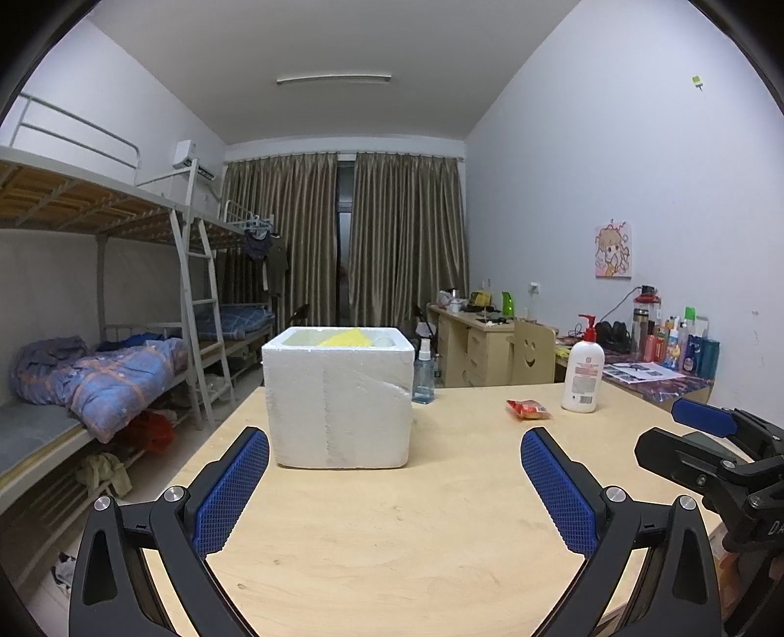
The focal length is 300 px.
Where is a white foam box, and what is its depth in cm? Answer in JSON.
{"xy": [338, 402], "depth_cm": 33.9}
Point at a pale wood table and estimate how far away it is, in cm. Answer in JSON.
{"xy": [392, 515], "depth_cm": 28.0}
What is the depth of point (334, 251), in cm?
364.7
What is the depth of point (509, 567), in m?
0.197
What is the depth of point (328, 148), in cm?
341.7
